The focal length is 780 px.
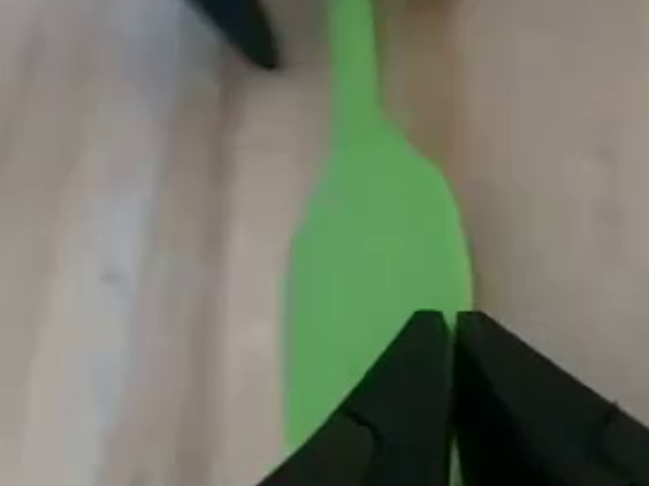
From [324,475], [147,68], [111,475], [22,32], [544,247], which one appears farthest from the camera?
[22,32]

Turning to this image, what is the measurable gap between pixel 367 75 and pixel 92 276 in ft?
0.229

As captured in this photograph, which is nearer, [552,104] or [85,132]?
[552,104]

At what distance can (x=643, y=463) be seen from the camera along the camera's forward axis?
6.2 centimetres

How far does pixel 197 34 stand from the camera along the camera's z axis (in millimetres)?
178

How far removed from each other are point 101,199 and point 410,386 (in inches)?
4.29

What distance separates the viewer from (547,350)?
0.367ft

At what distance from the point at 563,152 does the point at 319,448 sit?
76 millimetres

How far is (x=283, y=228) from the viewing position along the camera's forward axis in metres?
0.143

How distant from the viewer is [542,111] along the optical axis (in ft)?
0.419

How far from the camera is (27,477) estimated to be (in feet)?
0.486

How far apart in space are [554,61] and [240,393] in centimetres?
7.9

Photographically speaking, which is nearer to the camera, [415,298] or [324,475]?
[324,475]

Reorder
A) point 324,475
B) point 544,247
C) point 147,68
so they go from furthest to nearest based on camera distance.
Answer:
1. point 147,68
2. point 544,247
3. point 324,475

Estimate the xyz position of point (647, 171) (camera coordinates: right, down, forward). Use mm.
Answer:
(50, -11, 115)

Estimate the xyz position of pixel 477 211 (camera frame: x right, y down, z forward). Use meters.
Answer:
(0.025, -0.005, 0.126)

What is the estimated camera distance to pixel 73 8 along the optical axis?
0.676 ft

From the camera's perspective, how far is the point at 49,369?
0.513 ft

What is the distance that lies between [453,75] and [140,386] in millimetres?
81

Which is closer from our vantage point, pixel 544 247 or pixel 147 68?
pixel 544 247

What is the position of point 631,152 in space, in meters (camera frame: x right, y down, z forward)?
(0.048, -0.014, 0.118)

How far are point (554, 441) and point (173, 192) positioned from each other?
110 mm

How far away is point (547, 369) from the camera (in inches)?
3.29
